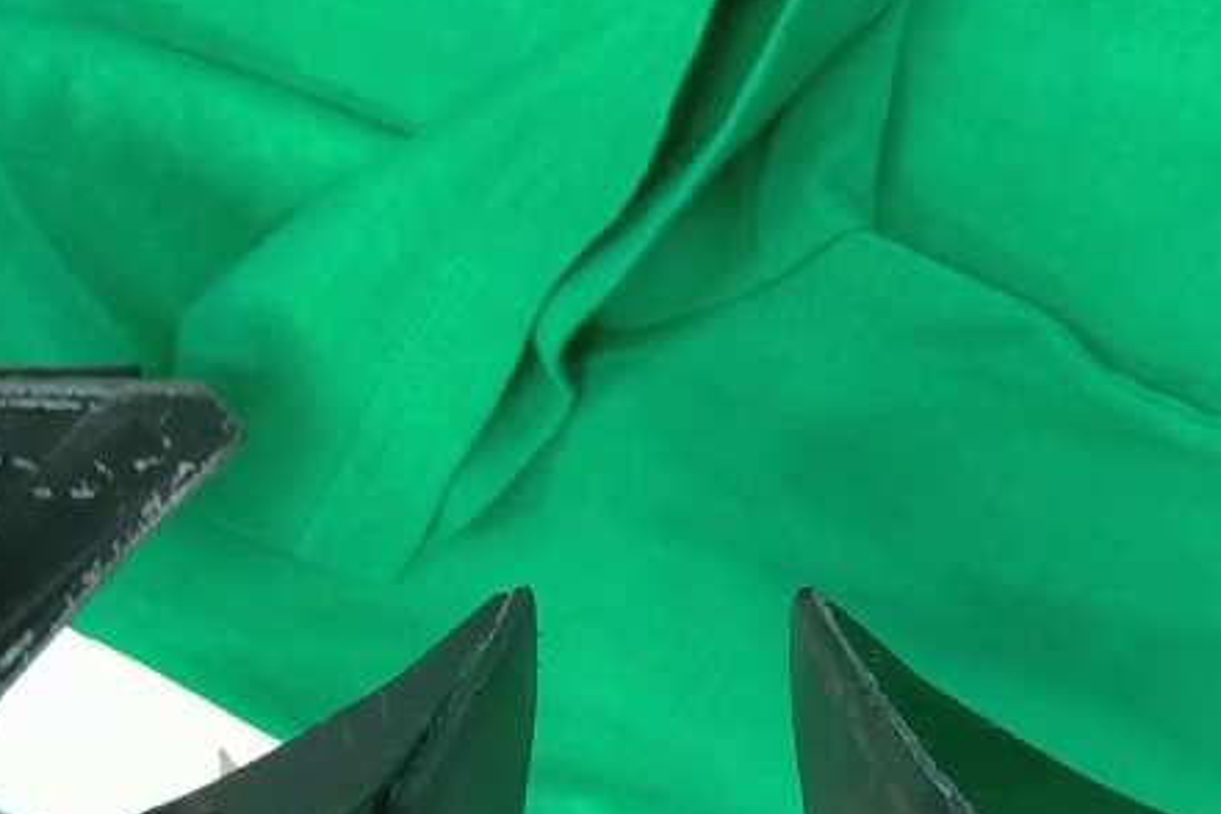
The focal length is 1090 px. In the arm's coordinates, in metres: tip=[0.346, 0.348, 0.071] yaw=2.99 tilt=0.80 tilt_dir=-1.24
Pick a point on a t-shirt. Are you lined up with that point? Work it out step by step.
T-shirt: at (970, 222)
Spot straight below the gripper: (789, 540)
Gap right in the picture ≈ 0.029 m
Gap up in the picture ≈ 0.055 m
Picture right, in the arm's axes = (cos(yaw), sin(yaw)) = (cos(2.99), sin(2.99)) = (-0.989, 0.151)
Picture up, in the arm's axes = (-sin(yaw), cos(yaw)) = (-0.151, -0.989)
Move = gap right * picture right + gap up * picture up = 0.029 * (-0.989, 0.151) + 0.055 * (-0.151, -0.989) = (-0.037, -0.050) m
Goal = tip + move = (0.346, 0.348) + (-0.037, -0.050) = (0.309, 0.298) m
Length of the move = sqrt((-0.037)^2 + (-0.050)^2) = 0.062 m
Lined up (within 0.02 m)? 0.062 >= 0.02, so no
